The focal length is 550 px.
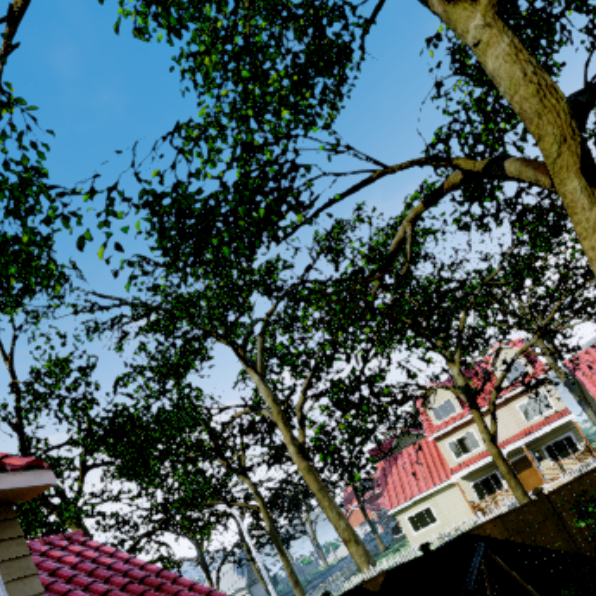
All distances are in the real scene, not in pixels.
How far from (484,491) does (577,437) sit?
6.52m

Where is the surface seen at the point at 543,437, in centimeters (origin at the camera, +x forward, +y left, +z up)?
(3252, -1530, -881)

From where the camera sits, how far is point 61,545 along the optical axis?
457 inches

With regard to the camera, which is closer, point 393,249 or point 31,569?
point 31,569

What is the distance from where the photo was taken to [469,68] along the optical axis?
8.70 meters

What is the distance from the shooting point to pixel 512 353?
34468 mm

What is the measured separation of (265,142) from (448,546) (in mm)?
10789

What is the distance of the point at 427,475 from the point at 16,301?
96.0 ft

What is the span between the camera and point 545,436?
3250 centimetres

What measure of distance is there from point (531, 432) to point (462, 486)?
571cm

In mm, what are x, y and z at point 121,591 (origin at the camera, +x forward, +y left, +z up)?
(10095, 3410, -5739)

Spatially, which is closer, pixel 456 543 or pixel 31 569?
pixel 31 569

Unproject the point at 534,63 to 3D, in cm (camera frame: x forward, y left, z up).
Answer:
(477, -194, 184)

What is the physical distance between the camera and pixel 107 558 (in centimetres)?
1130

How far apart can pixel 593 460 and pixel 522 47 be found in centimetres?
2959

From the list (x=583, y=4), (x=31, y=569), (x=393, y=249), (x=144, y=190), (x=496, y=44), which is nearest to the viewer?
(x=496, y=44)

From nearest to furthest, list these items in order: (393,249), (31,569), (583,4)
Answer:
(31,569)
(393,249)
(583,4)

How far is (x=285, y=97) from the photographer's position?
9.15 m

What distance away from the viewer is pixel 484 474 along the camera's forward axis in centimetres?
3323

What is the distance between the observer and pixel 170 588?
10.5 metres

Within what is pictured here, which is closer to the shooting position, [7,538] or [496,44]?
[496,44]

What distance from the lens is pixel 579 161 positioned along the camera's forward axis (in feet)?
14.5

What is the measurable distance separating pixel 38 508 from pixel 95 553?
2566mm
